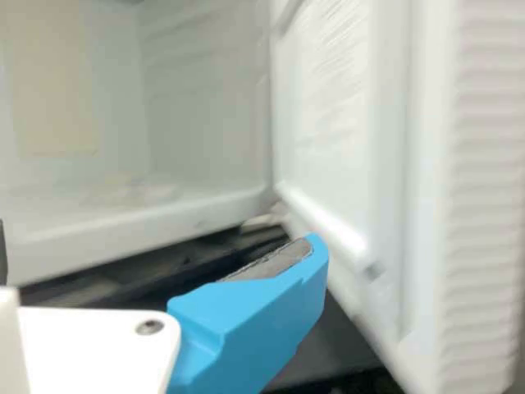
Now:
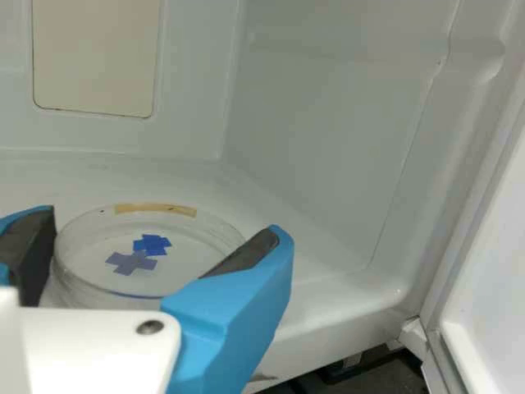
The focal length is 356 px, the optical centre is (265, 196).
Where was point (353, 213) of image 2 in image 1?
[238, 161]
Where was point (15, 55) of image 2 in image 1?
[12, 123]
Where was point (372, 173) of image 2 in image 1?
[241, 138]
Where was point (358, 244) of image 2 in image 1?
[245, 175]
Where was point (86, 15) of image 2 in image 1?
[52, 92]
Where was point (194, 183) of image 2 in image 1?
[144, 179]
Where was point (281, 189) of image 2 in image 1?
[199, 168]
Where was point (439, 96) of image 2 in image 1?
[255, 92]
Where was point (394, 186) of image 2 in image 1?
[251, 139]
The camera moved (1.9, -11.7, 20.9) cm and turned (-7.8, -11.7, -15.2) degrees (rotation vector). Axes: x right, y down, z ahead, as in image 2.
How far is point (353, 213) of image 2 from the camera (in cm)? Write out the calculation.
Same point in image 1: (238, 161)
Lens distortion: small
Corrected for the turn = (238, 161) rotated by (7.8, 11.7, 15.2) degrees = (328, 115)
Parallax in y = 115 - 213 = -98 px
Pixels from centre = 115 - 196 = -81 px
Depth = (focal length × move down - pixels from centre × move ahead) / parallax = (356 × (-11.7) - (-81) × 20.9) / (-98) = (-4165.2 - (-1692.9)) / (-98) = -2472.3 / (-98) = 25.2 cm
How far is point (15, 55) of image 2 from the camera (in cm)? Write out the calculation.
Same point in image 1: (12, 123)
Lens distortion: small
Corrected for the turn = (12, 123) rotated by (7.8, 11.7, 15.2) degrees = (130, 30)
Parallax in x = 130 - 15 = 115 px
Pixels from centre = 130 - 265 = -135 px
Depth = (focal length × move right - pixels from centre × move ahead) / parallax = (356 × 1.9 - (-135) × 20.9) / 115 = (676.4 - (-2821.5)) / 115 = 3497.9 / 115 = 30.4 cm
